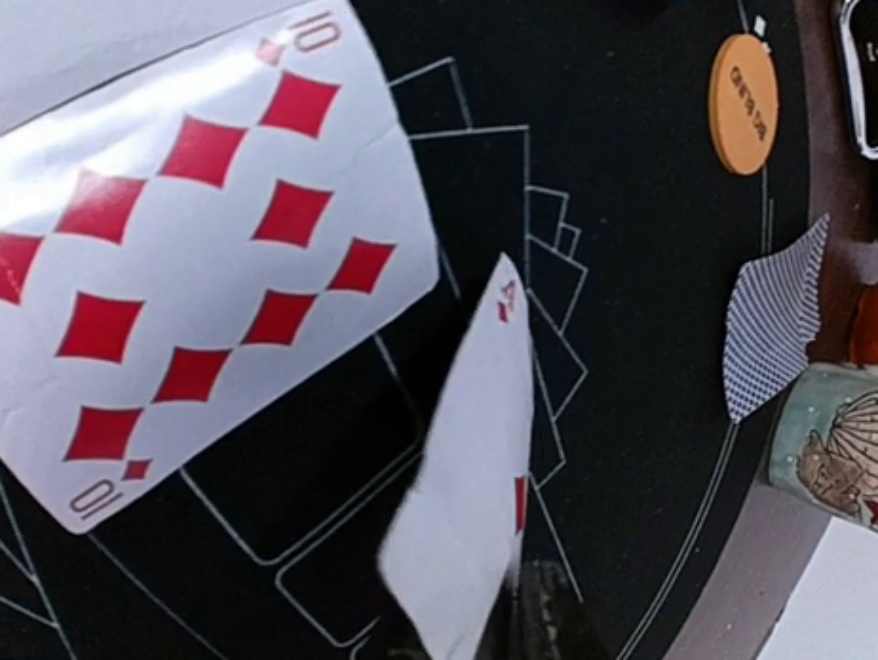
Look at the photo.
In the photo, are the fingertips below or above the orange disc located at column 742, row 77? below
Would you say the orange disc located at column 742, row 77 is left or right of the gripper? right
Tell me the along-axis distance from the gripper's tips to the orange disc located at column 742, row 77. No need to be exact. 6 inches
